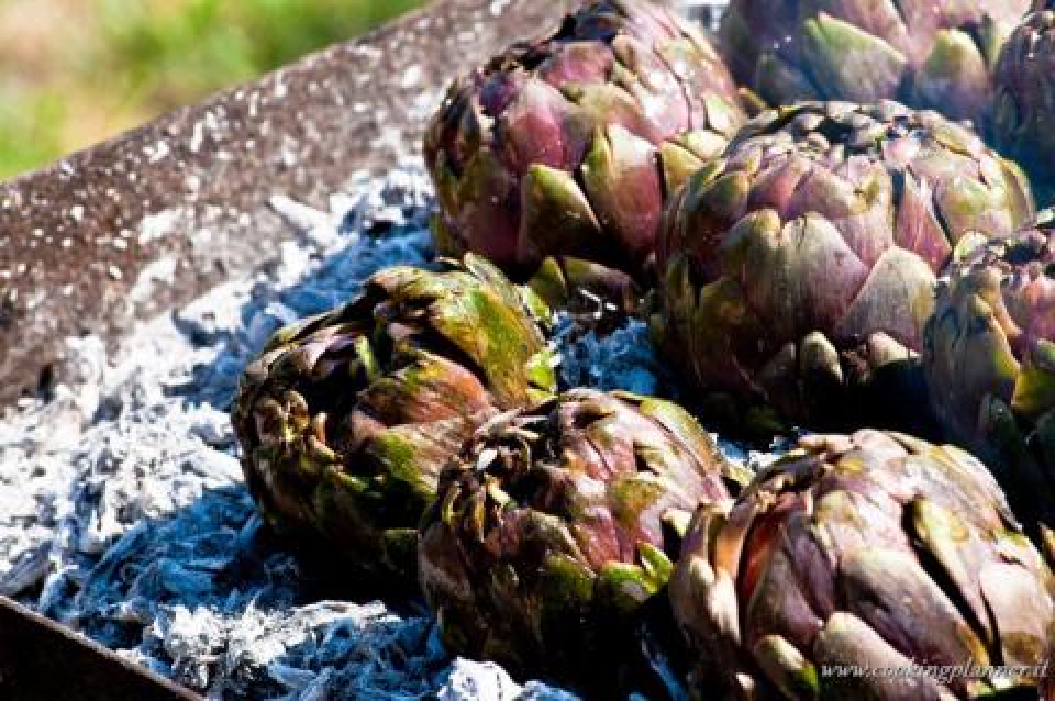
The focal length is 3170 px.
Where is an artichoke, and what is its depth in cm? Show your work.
Position in the image: (820, 256)
Edges: (684, 374), (970, 132)
Apparent size = √((970 - 684)² + (374 - 132)²) = 375 px
Actual size ≈ 9.8 cm
Distance from the camera = focal length × actual size / apparent size = 3170 × 9.8 / 375 = 82.8 cm
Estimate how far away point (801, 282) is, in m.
0.822
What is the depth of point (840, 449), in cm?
72.6
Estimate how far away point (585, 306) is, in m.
0.925
